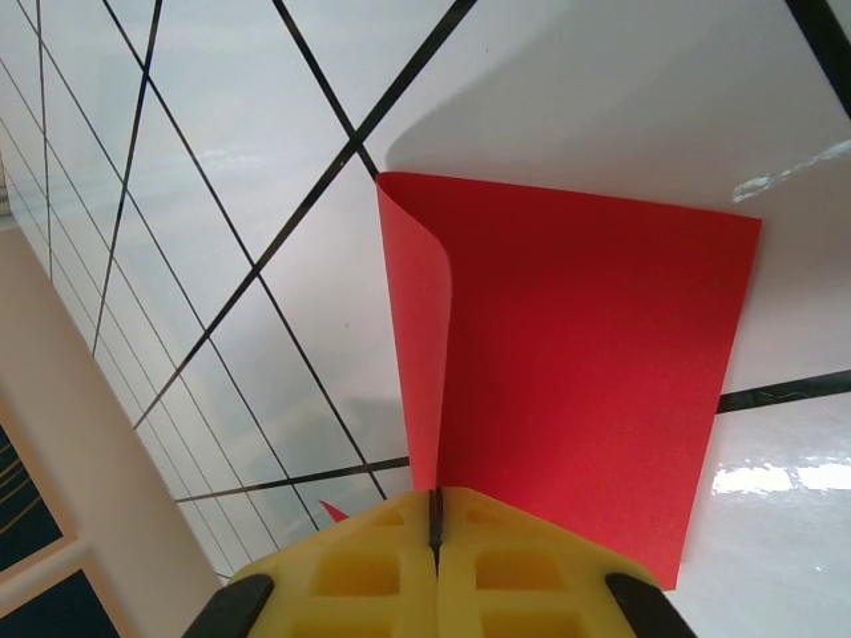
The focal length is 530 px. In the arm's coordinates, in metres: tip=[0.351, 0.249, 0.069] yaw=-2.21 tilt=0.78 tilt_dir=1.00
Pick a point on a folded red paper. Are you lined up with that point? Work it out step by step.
Folded red paper: at (572, 359)
Going straight down, the gripper lands at: (567, 408)
Error right in the image ≈ -0.001 m
Error up in the image ≈ 0.012 m
Image right, in the arm's axes = (cos(yaw), sin(yaw)) = (cos(-2.21), sin(-2.21)) = (-0.597, -0.803)
Image up, in the arm's axes = (-sin(yaw), cos(yaw)) = (0.803, -0.597)
Move = error right × image right + error up × image up = -0.001 × (-0.597, -0.803) + 0.012 × (0.803, -0.597) = (0.010, -0.006) m
Target = tip + move = (0.351, 0.249) + (0.010, -0.006) = (0.361, 0.243) m
Distance to move = √(0.010² + (-0.006)²) = 0.012 m
Lined up (within 0.02 m)? 0.012 < 0.02, so yes
